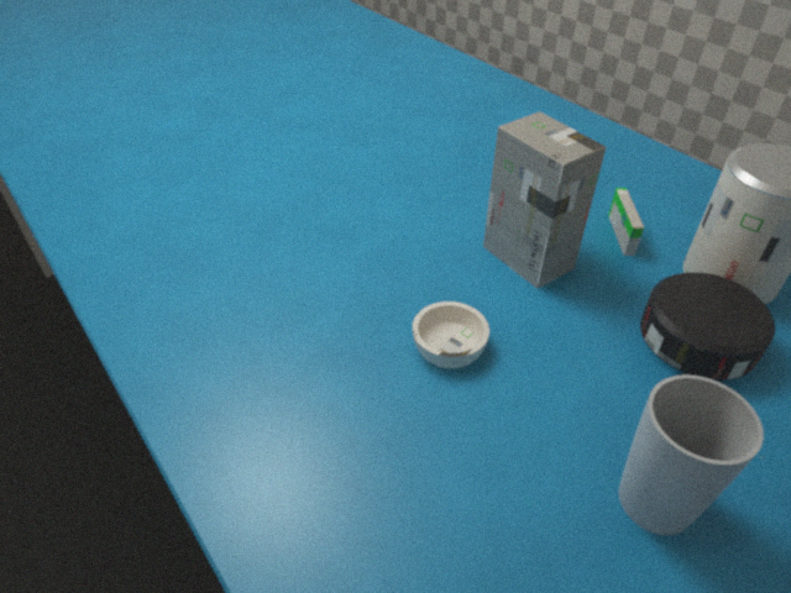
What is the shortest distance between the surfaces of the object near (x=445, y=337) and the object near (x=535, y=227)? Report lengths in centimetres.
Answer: 7.1 cm.
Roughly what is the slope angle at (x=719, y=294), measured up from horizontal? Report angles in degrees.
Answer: 0°.
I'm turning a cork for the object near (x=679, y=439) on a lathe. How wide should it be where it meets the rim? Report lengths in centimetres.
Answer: 5.0 cm.
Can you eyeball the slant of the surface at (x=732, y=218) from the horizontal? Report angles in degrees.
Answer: 90°.
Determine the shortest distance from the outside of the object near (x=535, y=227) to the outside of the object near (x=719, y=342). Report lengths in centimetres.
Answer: 6.9 cm.
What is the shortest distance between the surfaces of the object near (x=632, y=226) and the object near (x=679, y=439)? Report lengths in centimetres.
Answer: 21.2 cm.
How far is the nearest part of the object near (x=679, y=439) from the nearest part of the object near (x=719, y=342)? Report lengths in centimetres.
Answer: 8.4 cm.
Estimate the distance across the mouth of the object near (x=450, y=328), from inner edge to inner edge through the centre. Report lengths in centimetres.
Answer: 4.9 cm.
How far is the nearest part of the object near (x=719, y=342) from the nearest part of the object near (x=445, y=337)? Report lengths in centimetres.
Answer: 11.8 cm.
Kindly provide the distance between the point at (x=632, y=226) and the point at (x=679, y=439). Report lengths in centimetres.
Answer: 21.7 cm.
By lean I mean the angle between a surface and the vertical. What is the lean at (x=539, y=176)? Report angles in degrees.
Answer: 0°.
